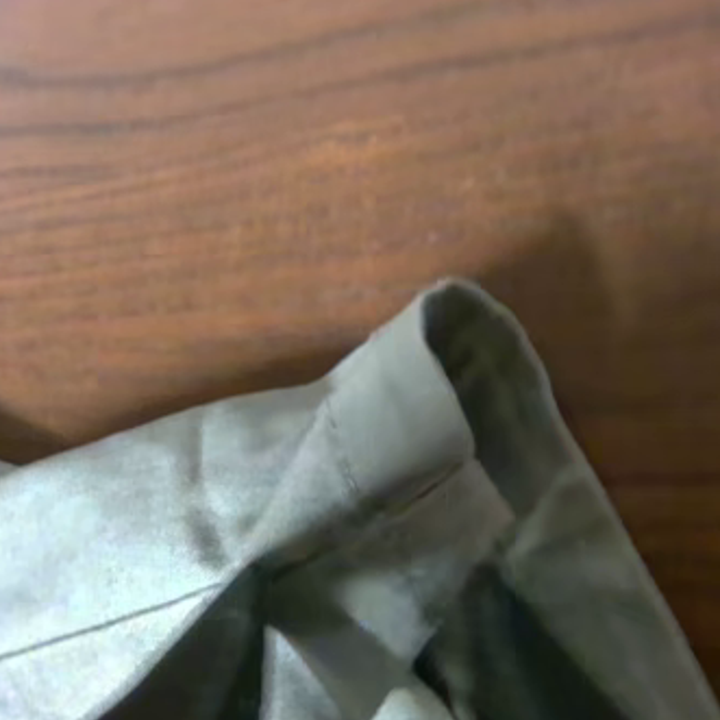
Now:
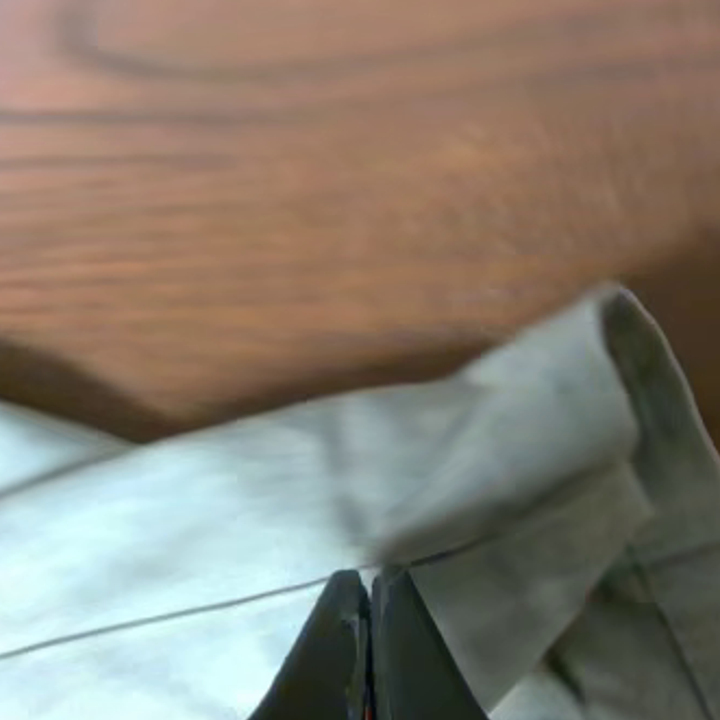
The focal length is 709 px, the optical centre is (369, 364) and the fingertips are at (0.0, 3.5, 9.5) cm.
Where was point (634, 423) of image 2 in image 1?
[464, 419]
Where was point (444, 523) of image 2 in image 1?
[290, 531]
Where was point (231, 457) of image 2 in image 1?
[94, 476]
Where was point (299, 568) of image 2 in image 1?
[159, 586]
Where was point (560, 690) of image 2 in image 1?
[426, 695]
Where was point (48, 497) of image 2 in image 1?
out of view
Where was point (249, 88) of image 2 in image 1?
[126, 94]
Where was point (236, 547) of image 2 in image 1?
[98, 568]
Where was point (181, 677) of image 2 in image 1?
[55, 708]
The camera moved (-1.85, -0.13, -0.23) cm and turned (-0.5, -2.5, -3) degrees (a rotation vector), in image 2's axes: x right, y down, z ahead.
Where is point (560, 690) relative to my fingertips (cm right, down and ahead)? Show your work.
Same point in image 1: (426, 695)
Lens distortion: small
Without the rotation = (426, 695) rotated by (0.5, 2.5, 3) degrees = (440, 692)
Parallax in x = 440 - 560 = -120 px
Pixels from centre = 440 - 369 = 71 px
Depth = (focal length * move right - pixels from centre * move ahead) / parallax = (709 * (-1.85) - 71 * (-0.23)) / (-120) = (-1311.65 - (-16.33)) / (-120) = -1295.32 / (-120) = 10.8 cm
Right of the camera = (x - centre x) * depth / focal length = (560 - 369) * 10.8 / 709 = 2.9 cm
Down from the camera = (y - centre y) * depth / focal length = (690 - 364) * 10.8 / 709 = 5.0 cm
From the fingertips = (right, down, depth) - fingertips = (2.9, 5.0, 10.8) - (0.0, 3.5, 9.5) = (2.9, 1.5, 1.3) cm
Would the fingertips close on that exact spot? no
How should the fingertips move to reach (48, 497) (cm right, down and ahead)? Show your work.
Same point in image 1: out of view, so can't triangulate
Depth: about 16.1 cm
Right of the camera = (x - centre x) * depth / focal length = (48 - 369) * 16.1 / 709 = -7.3 cm
Down from the camera = (y - centre y) * depth / focal length = (497 - 364) * 16.1 / 709 = 3.0 cm
From the fingertips = (right, down, depth) - fingertips = (-7.3, 3.0, 16.1) - (0.0, 3.5, 9.5) = (-7.3, -0.5, 6.6) cm
Would the fingertips close on that exact spot? no
